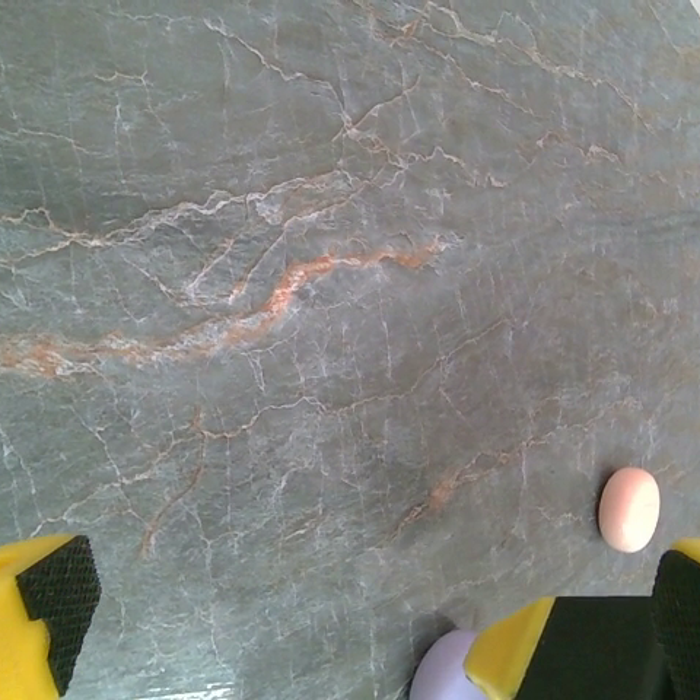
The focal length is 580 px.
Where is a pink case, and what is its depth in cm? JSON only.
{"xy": [630, 509], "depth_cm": 32.5}
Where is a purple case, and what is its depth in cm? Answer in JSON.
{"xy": [445, 668], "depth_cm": 22.7}
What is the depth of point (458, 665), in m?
0.228
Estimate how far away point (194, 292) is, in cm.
17.0
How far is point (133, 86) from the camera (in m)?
0.156
